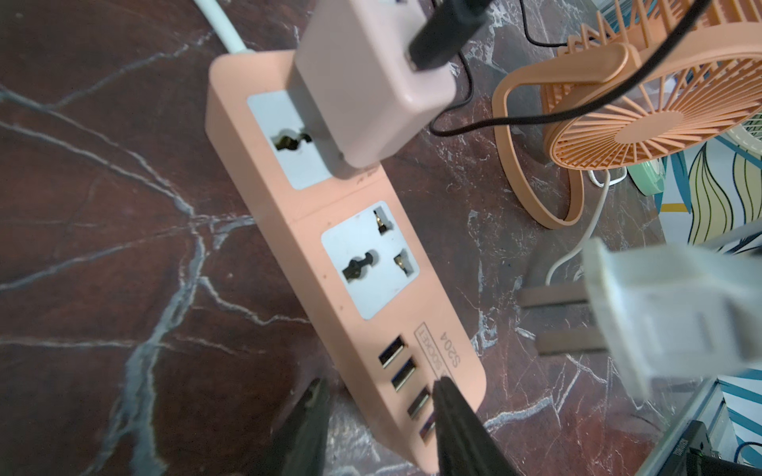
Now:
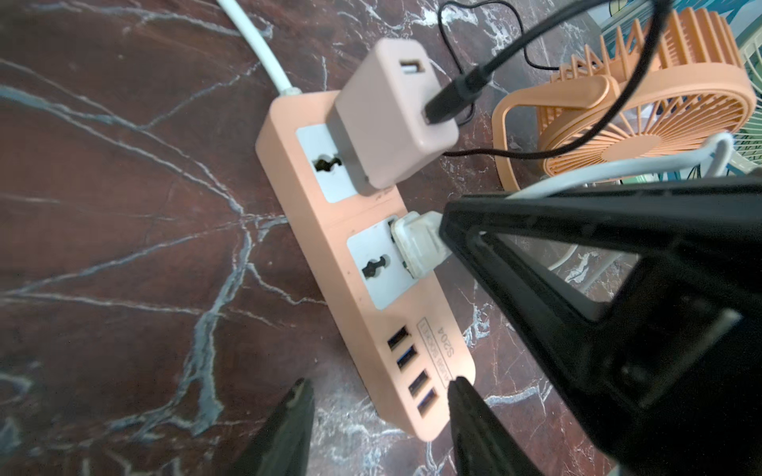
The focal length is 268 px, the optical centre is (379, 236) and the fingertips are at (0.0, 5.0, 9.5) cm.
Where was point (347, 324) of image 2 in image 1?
[329, 340]
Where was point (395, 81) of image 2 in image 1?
[365, 11]
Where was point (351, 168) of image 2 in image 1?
[322, 145]
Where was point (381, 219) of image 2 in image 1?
[365, 207]
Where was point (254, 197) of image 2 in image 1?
[209, 194]
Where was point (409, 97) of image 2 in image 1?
[386, 33]
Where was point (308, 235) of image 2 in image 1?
[274, 234]
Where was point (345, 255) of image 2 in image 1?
[319, 254]
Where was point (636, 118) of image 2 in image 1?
[657, 91]
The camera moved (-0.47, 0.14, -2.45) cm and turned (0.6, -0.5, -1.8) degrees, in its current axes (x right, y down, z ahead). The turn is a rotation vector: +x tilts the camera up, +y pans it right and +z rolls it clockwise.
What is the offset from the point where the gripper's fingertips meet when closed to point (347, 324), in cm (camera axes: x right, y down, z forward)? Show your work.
In image 1: (329, 340)
Lens distortion: small
Corrected for the turn = (329, 340) rotated by (-0.6, 0.5, 1.8) degrees = (328, 341)
Disparity in x = 328 - 347 = -19 px
Pixels from centre = 328 - 379 = -51 px
Depth = (focal length * move right - pixels from centre * move ahead) / disparity = (268 * (-0.47) - (-51) * (-2.45)) / (-19) = (-125.96 - 124.95) / (-19) = -250.91 / (-19) = 13.2 cm
Right of the camera ≈ -1.6 cm
Down from the camera ≈ 4.0 cm
From the fingertips = (right, down, depth) - fingertips = (-1.6, 4.0, 13.2) - (0.0, 5.0, 9.5) = (-1.6, -1.0, 3.7) cm
If I closed now, would that point be between the fingertips? no
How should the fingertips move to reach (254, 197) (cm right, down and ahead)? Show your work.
In image 1: (209, 194)
Lens distortion: small
Corrected for the turn = (209, 194) rotated by (-0.6, 0.5, 1.8) degrees = (214, 192)
Disparity in x = 214 - 254 = -40 px
Pixels from centre = 214 - 379 = -165 px
Depth = (focal length * move right - pixels from centre * move ahead) / disparity = (268 * (-0.47) - (-165) * (-2.45)) / (-40) = (-125.96 - 404.25) / (-40) = -530.21 / (-40) = 13.3 cm
Right of the camera = (x - centre x) * depth / focal length = (254 - 379) * 13.3 / 268 = -6.2 cm
Down from the camera = (y - centre y) * depth / focal length = (197 - 236) * 13.3 / 268 = -1.9 cm
From the fingertips = (right, down, depth) - fingertips = (-6.2, -1.9, 13.3) - (0.0, 5.0, 9.5) = (-6.2, -6.9, 3.8) cm
If I closed now, would that point be between the fingertips? no
